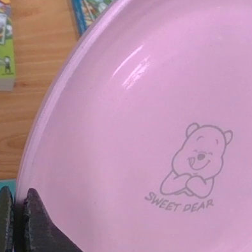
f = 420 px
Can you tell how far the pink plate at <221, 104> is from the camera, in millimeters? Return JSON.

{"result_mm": 191}

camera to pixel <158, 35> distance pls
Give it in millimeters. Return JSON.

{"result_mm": 158}

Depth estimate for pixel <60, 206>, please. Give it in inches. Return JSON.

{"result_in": 6}

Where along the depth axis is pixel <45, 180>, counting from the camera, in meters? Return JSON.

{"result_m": 0.15}

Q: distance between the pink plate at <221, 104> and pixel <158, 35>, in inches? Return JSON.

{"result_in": 2}

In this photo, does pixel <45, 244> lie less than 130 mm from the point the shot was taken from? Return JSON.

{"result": true}

